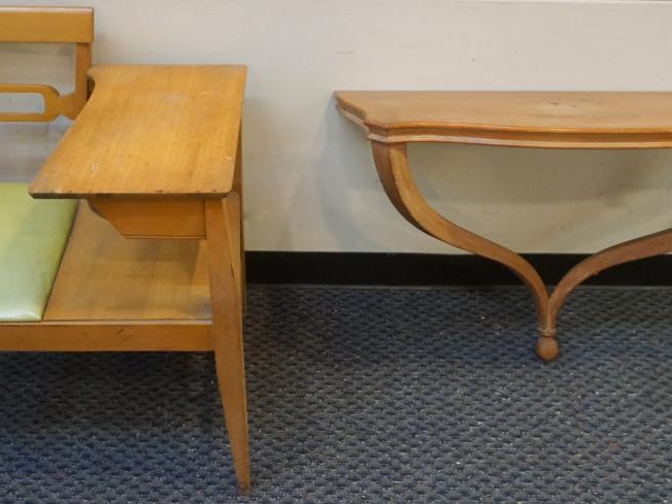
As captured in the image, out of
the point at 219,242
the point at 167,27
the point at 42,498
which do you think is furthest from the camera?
the point at 167,27

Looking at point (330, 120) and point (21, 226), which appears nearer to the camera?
point (21, 226)

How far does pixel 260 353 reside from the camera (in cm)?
213

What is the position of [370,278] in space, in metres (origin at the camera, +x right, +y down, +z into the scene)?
(0.09, 0.07, 2.40)

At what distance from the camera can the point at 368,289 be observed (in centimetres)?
240

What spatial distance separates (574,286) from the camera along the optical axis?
2161mm

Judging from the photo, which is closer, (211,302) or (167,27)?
(211,302)

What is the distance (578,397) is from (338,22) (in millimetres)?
1025

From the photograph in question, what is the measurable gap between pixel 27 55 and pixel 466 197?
3.71 feet

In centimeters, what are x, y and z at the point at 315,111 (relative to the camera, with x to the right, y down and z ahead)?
(-5, -34, 213)

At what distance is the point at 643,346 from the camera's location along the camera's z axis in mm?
2208

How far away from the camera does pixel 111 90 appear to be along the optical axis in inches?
68.9

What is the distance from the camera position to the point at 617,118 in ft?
6.18

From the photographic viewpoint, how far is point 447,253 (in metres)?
2.38

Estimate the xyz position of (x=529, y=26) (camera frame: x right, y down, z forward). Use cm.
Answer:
(45, -52, 205)

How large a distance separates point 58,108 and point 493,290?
4.03 ft

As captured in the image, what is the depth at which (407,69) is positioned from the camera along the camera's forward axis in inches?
81.9

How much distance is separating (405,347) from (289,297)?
0.37 meters

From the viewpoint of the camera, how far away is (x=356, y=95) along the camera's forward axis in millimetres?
2060

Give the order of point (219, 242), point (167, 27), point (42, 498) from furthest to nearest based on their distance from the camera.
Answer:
point (167, 27) > point (42, 498) > point (219, 242)

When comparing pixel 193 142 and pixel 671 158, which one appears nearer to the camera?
pixel 193 142

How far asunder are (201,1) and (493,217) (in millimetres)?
921

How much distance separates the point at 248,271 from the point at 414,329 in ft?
1.57
